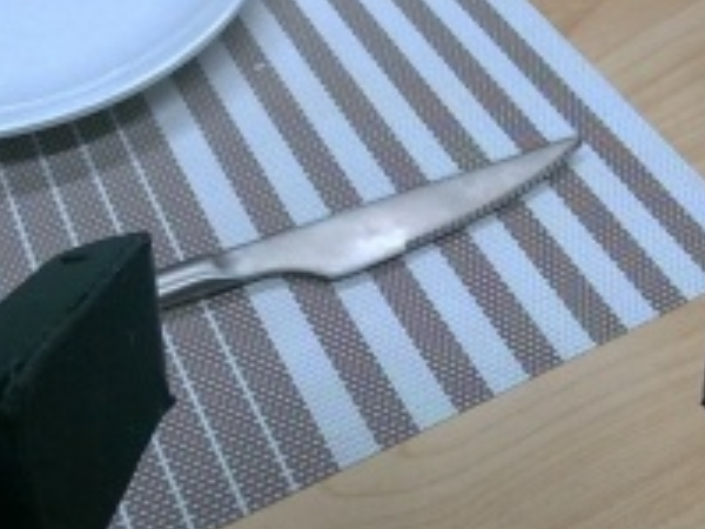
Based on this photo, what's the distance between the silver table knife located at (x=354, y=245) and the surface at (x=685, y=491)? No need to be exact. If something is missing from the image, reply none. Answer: 111 millimeters
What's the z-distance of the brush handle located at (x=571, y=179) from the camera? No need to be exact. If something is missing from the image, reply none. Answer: none
